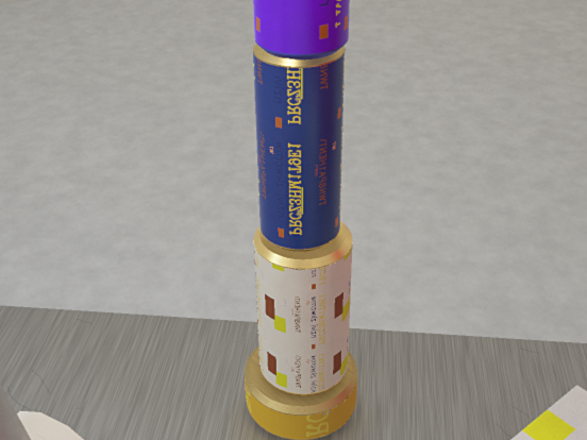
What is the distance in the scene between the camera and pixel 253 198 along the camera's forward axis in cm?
223.0

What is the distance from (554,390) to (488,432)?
7.2 cm

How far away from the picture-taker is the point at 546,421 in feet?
1.265

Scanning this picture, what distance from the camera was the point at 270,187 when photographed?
47.6cm

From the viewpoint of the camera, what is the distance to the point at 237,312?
182.5 cm

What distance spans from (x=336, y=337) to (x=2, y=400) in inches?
10.16

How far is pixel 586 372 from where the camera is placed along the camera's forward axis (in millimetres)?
626

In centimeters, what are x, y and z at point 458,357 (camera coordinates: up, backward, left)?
(-11.3, -64.1, -13.5)

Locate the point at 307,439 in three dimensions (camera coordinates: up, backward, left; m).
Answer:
(-0.159, -0.568, -0.010)

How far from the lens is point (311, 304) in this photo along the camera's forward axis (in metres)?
0.510

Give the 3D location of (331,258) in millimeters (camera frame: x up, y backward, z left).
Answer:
(-25, -497, -24)

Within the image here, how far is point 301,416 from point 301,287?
0.357 feet

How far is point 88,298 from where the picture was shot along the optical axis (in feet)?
6.147

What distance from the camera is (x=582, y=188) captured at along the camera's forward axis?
2254 millimetres

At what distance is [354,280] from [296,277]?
143.6 cm

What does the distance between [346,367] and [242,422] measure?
0.294 ft

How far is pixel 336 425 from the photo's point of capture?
0.572 metres
